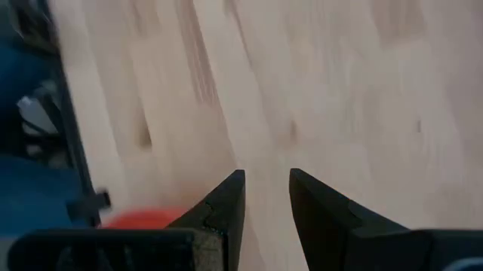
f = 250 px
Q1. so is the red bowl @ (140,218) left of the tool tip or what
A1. Yes.

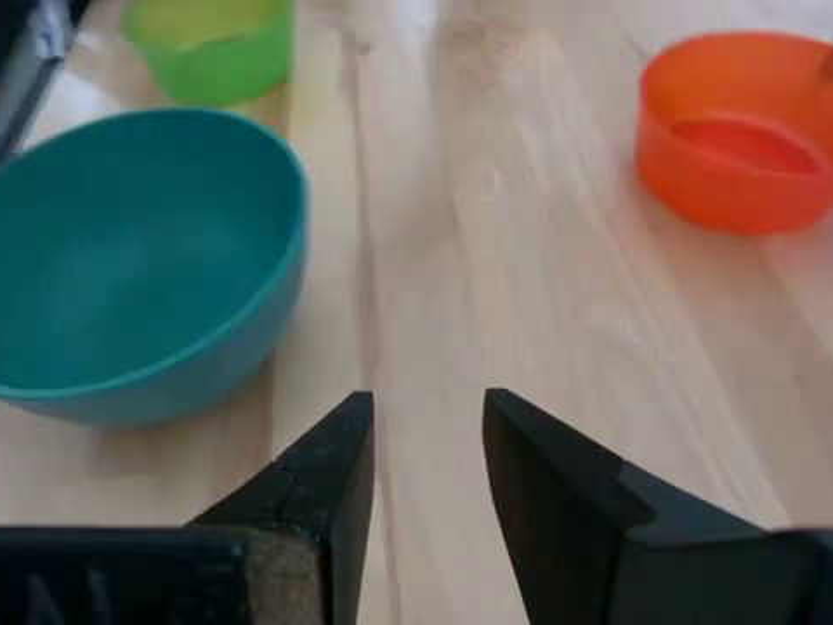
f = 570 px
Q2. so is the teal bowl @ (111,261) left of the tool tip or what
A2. Yes.

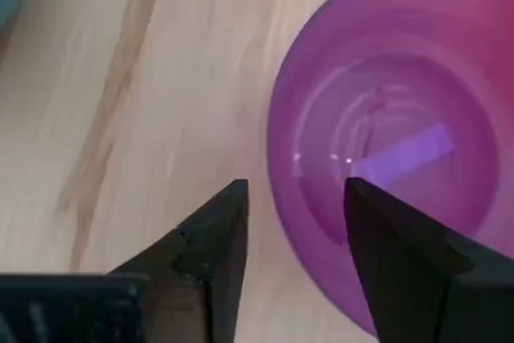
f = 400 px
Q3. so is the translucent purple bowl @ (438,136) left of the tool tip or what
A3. No.

